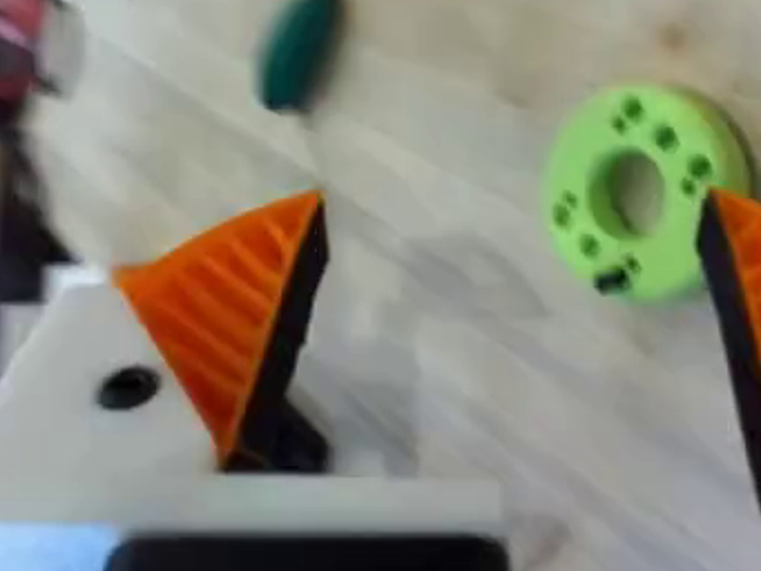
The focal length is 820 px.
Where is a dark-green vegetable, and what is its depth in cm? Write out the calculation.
Pixel: (300, 43)
Edge pixels: (269, 35), (334, 60)
Apparent size = sqrt((334 - 269)^2 + (60 - 35)^2) = 70 px
Real size ≈ 4.2 cm
Distance from the camera = focal length * real size / apparent size = 820 * 4.2 / 70 = 49.2 cm
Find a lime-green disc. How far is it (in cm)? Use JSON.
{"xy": [639, 190], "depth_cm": 34.6}
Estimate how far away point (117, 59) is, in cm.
74.6
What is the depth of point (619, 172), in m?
0.352
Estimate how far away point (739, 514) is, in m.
0.316
